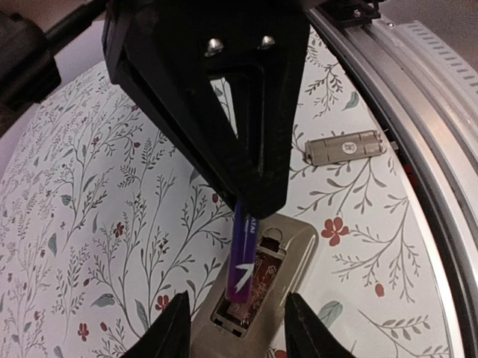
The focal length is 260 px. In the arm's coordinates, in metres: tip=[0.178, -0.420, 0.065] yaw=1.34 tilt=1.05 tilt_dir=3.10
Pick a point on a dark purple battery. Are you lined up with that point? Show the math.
Dark purple battery: pixel (241, 259)
Going straight down, the gripper lands at: (237, 304)
Offset right in the image ≈ 0.005 m
Offset up in the image ≈ 0.017 m
Image right, in the arm's axes = (cos(yaw), sin(yaw)) = (cos(1.34), sin(1.34)) = (0.229, 0.973)
Image up, in the arm's axes = (-sin(yaw), cos(yaw)) = (-0.973, 0.229)
Move = offset right · image right + offset up · image up = 0.005 · (0.229, 0.973) + 0.017 · (-0.973, 0.229) = (-0.015, 0.009) m
Target = tip + move = (0.178, -0.420) + (-0.015, 0.009) = (0.163, -0.411) m
Distance to move = √((-0.015)² + 0.009²) = 0.017 m
Lined up (within 0.02 m)? 0.017 < 0.02, so yes
